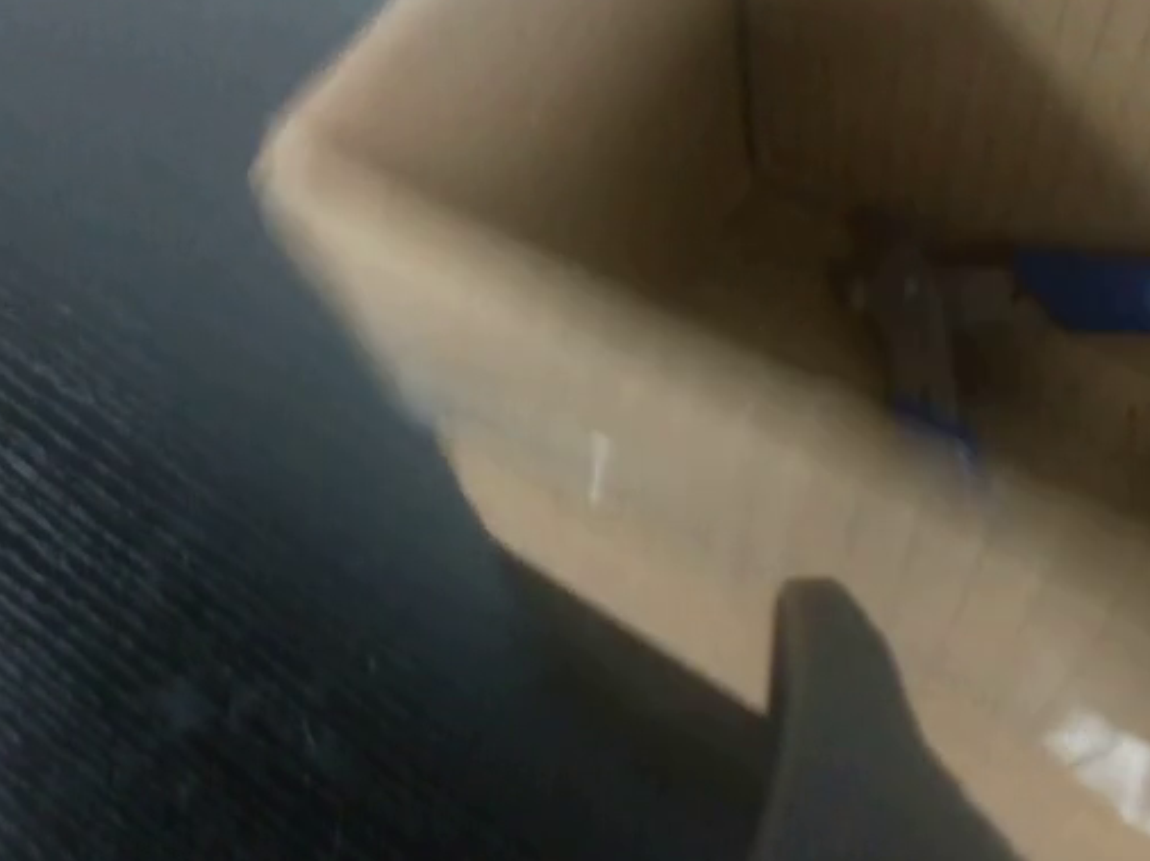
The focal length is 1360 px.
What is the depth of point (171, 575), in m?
0.290
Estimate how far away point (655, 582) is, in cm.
23.0
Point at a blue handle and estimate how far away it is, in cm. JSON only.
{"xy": [1098, 294], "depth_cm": 26.6}
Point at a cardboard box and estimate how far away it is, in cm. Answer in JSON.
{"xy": [569, 185], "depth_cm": 23.8}
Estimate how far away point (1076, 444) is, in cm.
27.3
